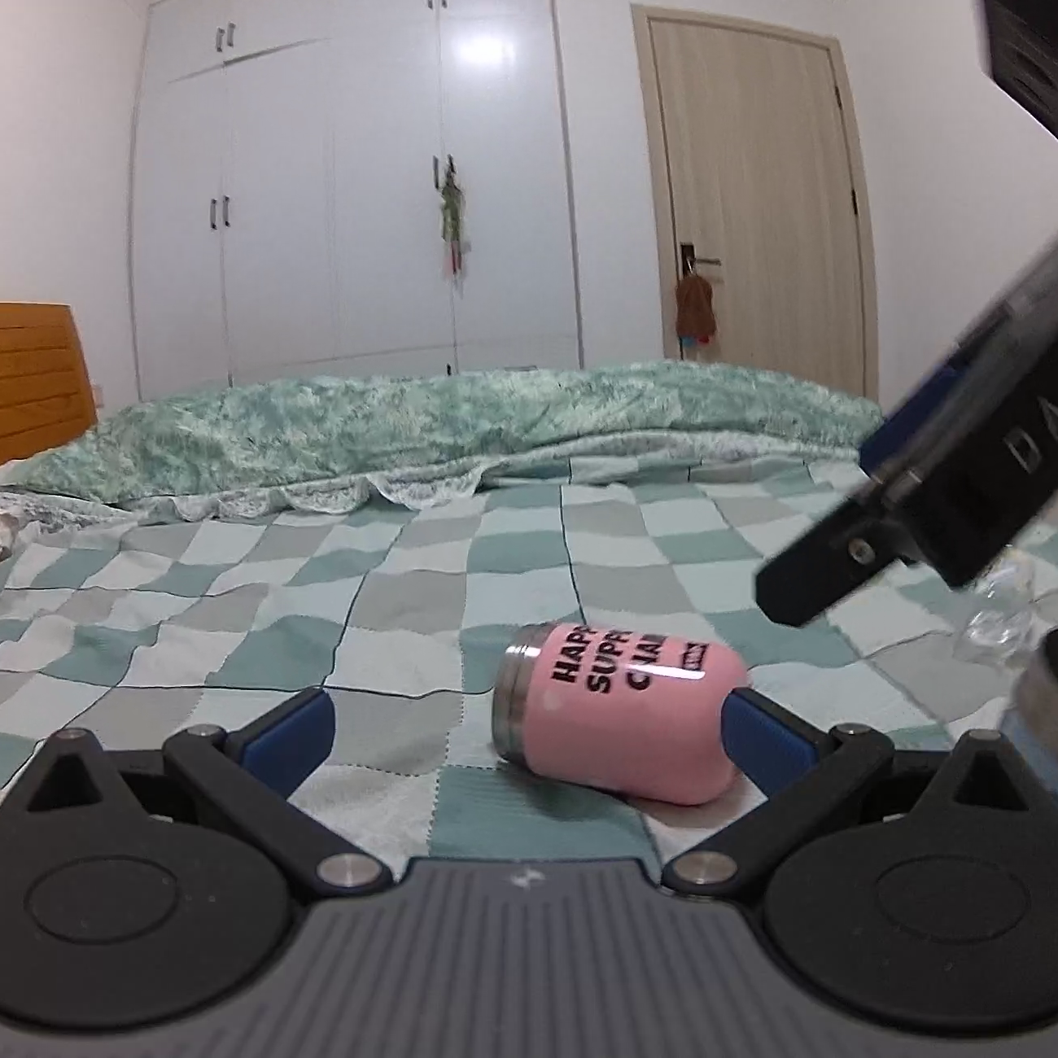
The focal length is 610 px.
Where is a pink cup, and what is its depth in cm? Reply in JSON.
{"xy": [593, 706], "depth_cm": 26.2}
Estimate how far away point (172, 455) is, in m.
0.956
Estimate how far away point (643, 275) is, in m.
1.966
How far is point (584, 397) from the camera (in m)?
0.973
